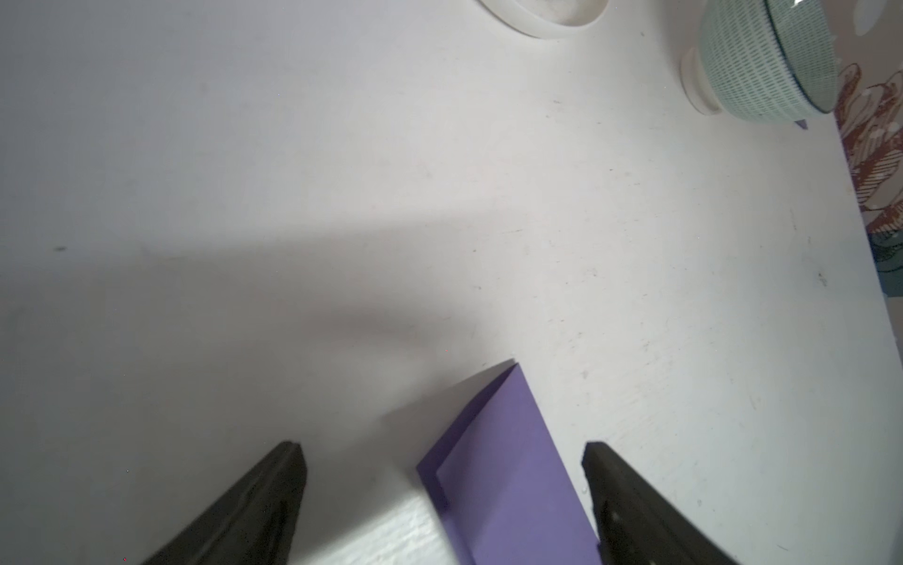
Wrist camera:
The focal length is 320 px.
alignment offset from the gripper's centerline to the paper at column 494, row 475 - 19mm to the right, 38mm down.
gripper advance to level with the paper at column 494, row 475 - 19mm.
